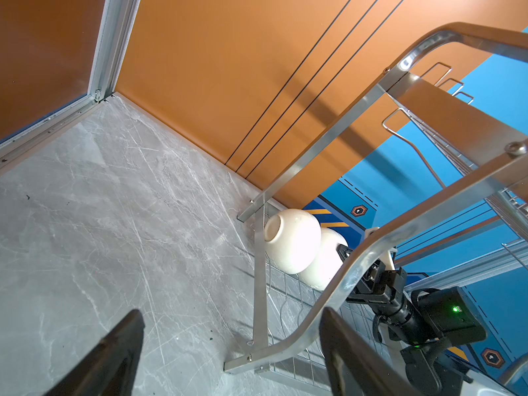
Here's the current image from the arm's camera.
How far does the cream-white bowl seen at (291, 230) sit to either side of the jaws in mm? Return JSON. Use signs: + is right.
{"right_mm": 99}

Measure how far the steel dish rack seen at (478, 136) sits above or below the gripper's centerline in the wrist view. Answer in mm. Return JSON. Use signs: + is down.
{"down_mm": -45}

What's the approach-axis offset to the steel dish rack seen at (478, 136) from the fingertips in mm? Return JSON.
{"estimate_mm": 124}

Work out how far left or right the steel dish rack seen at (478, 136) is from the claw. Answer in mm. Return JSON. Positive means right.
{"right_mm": 207}

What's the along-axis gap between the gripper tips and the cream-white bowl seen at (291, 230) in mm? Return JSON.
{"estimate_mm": 249}

